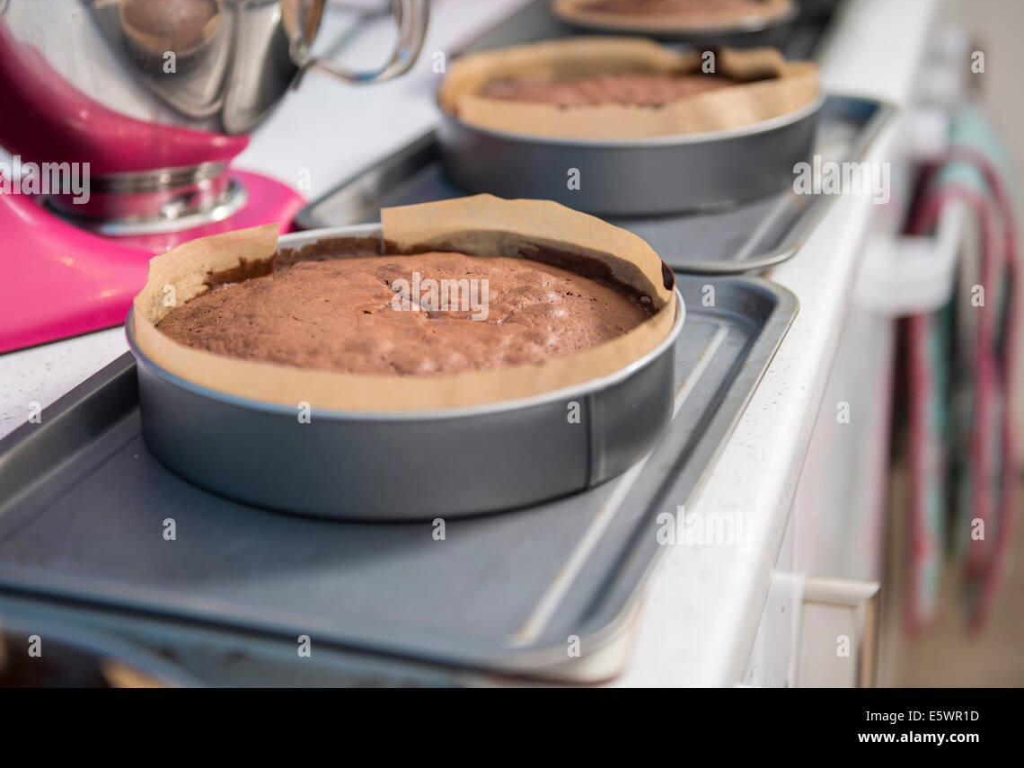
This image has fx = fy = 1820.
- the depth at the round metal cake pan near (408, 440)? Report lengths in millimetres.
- 714 millimetres
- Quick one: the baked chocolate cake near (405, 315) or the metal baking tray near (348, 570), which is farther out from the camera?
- the baked chocolate cake
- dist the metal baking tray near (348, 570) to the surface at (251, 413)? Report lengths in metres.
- 0.074 metres
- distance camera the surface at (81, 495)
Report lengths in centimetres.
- 77.0 centimetres
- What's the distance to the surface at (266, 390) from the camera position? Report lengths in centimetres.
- 72.3 centimetres
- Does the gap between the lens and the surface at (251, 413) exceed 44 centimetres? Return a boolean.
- true
